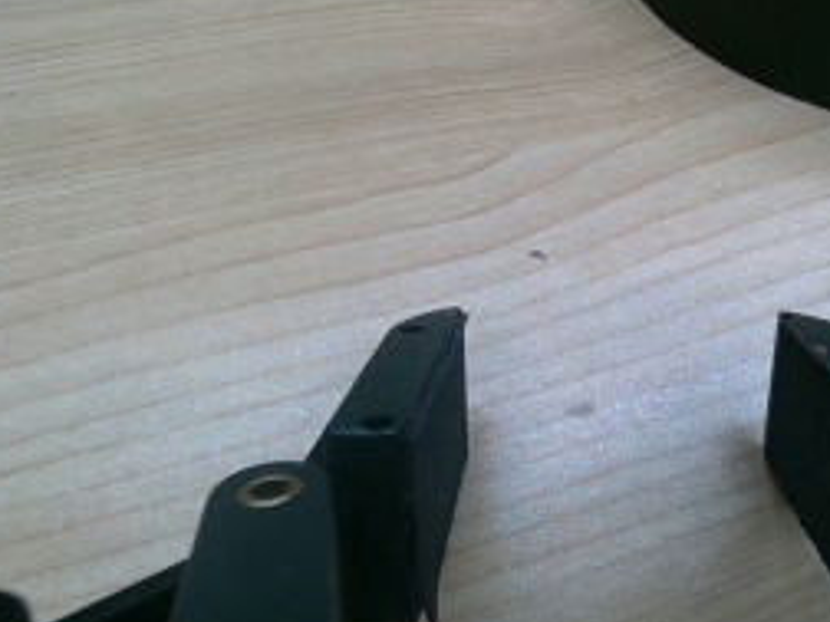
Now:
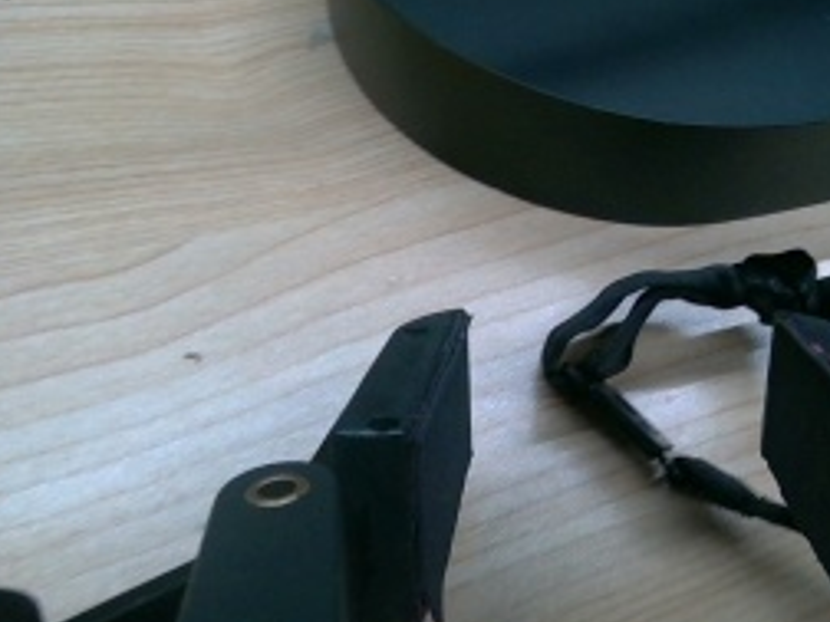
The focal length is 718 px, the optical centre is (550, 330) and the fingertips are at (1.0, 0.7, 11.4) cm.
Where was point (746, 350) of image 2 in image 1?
out of view
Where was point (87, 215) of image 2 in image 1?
[419, 129]
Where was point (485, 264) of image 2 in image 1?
[810, 173]
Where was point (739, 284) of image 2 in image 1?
out of view
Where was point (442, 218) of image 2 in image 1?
[758, 130]
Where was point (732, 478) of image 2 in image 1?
out of view
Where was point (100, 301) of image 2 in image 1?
[443, 204]
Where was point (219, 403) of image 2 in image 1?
[569, 297]
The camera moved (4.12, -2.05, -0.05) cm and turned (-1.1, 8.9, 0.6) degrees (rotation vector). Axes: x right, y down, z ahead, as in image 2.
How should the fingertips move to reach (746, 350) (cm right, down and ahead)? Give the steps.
Same point in image 1: out of view, so can't triangulate
Depth ~ 14.2 cm
Right of the camera = (x - centre x) * depth / focal length = (746 - 550) * 14.2 / 718 = 3.9 cm
Down from the camera = (y - centre y) * depth / focal length = (350 - 330) * 14.2 / 718 = 0.4 cm
Offset = (right, down, depth) - fingertips = (3.9, 0.4, 14.2) - (1.0, 0.7, 11.4) = (2.9, -0.3, 2.8) cm
If I closed now, would that point be between the fingertips? no
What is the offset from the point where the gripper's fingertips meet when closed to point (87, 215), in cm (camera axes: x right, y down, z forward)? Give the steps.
Same point in image 1: (419, 129)
Lens distortion: small
With the camera's turn undone = (419, 129) rotated by (1.1, -8.9, -0.6) degrees = (296, 107)
Parallax in x = 296 - 87 = 209 px
Pixels from centre = 296 - 550 = -254 px
Depth = (focal length * move right - pixels from centre * move ahead) / parallax = (718 * 4.12 - (-254) * (-0.05)) / 209 = (2958.16 - 12.7) / 209 = 2945.46 / 209 = 14.1 cm
Right of the camera = (x - centre x) * depth / focal length = (87 - 550) * 14.1 / 718 = -9.1 cm
Down from the camera = (y - centre y) * depth / focal length = (215 - 330) * 14.1 / 718 = -2.3 cm
Offset = (right, down, depth) - fingertips = (-9.1, -2.3, 14.1) - (1.0, 0.7, 11.4) = (-10.1, -3.0, 2.7) cm
If I closed now, would that point be between the fingertips? no
